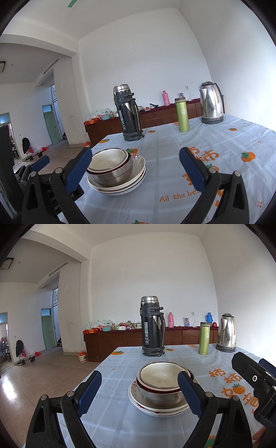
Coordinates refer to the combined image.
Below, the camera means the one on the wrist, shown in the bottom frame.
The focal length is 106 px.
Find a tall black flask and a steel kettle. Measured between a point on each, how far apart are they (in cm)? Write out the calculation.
Tall black flask: pixel (153, 327), depth ≈ 55.2 cm
Steel kettle: pixel (227, 333), depth ≈ 50.6 cm
Difference in the image plane ≈ 49.3 cm
Depth difference = 55.2 - 50.6 = 4.6 cm
Distance = sqrt(difference in the image plane^2 + depth difference^2) = sqrt(49.3^2 + 4.6^2) = 49.5 cm
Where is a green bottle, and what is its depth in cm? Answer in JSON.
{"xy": [204, 338], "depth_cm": 51.2}
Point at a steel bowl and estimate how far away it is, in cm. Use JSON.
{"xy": [155, 394], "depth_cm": 16.5}
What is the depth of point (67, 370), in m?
2.115
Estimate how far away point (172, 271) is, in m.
2.204
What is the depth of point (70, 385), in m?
1.533
